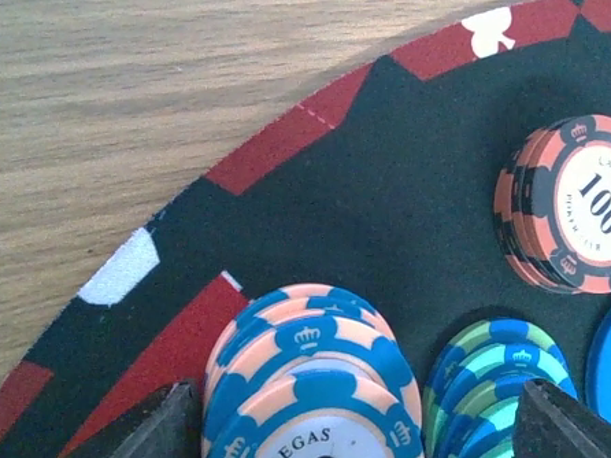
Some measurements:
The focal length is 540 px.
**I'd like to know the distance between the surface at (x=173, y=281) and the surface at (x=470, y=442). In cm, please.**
Approximately 6.4 centimetres.

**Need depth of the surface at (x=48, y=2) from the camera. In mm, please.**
Maybe 97 millimetres.

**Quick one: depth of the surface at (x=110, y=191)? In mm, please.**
Its depth is about 99 millimetres.

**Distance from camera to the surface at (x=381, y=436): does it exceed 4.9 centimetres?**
yes

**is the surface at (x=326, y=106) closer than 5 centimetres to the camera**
no

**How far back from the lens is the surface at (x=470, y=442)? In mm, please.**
Depth: 102 millimetres.

